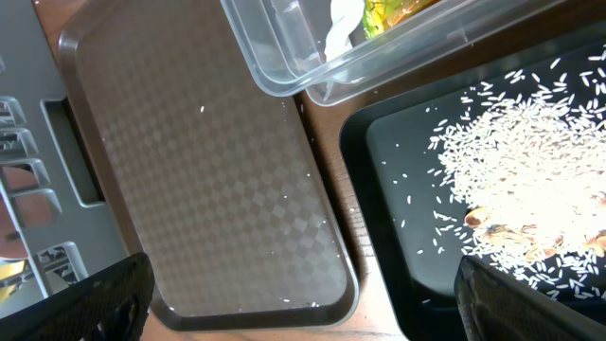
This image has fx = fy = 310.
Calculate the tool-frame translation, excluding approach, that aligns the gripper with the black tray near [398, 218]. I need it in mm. You'd move 79 mm right and 69 mm down.
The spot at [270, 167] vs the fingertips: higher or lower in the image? In the image, the spot at [270, 167] appears higher than the fingertips.
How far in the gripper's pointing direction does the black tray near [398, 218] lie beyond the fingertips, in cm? Around 14.0 cm to go.
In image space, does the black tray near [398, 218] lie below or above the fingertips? The black tray near [398, 218] appears above the fingertips in the frame.
